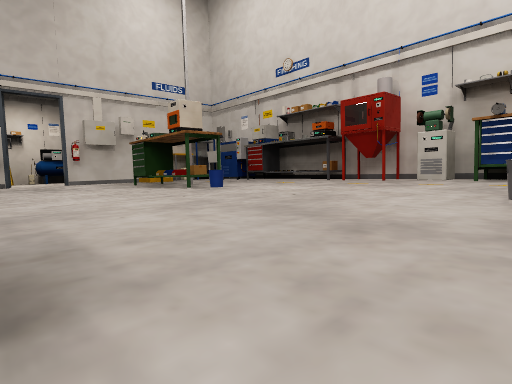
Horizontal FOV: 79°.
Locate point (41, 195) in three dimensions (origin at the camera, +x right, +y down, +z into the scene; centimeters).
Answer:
(-277.7, 4.5, 399.6)

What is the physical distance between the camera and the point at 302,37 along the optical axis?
24.116 ft

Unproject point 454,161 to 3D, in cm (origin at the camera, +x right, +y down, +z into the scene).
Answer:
(331.0, -50.9, 514.6)

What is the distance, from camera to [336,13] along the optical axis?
21.811 ft

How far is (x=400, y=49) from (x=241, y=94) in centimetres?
460.2

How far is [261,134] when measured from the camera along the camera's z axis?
7713 mm

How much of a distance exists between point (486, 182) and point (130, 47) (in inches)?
341.39

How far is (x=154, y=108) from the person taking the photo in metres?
8.930

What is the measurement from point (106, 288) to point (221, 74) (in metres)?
9.921

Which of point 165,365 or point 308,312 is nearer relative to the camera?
point 165,365

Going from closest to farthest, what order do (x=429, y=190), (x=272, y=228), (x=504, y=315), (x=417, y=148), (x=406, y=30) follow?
(x=504, y=315) → (x=272, y=228) → (x=429, y=190) → (x=417, y=148) → (x=406, y=30)

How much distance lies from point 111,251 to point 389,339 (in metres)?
0.859

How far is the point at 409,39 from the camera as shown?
220.65 inches

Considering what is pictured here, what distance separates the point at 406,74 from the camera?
568.4cm

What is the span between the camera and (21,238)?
49.08 inches

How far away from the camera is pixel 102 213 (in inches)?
77.64

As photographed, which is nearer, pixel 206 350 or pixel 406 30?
pixel 206 350

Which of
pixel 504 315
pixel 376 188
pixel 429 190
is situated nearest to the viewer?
pixel 504 315

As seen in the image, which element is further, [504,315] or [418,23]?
[418,23]

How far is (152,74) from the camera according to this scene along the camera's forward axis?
885.7 centimetres

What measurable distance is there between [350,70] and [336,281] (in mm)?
6619

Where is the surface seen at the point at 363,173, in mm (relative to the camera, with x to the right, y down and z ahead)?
(2244, -386, 6443)

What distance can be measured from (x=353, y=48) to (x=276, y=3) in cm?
278.0
